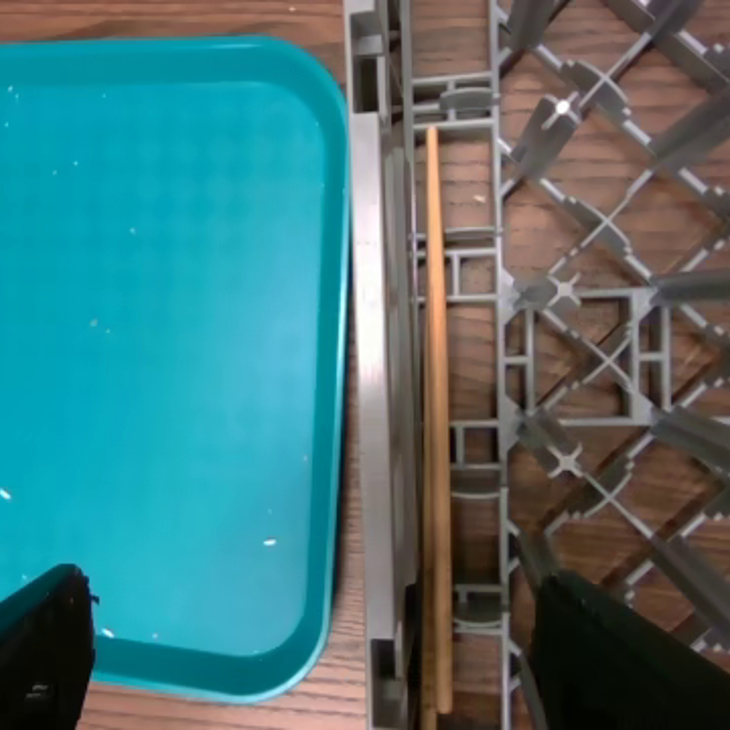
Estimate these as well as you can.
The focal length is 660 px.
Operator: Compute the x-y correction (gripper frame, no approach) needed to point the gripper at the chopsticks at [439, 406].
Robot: 50 mm right; 54 mm down
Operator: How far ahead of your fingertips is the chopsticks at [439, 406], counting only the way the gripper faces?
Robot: 161 mm
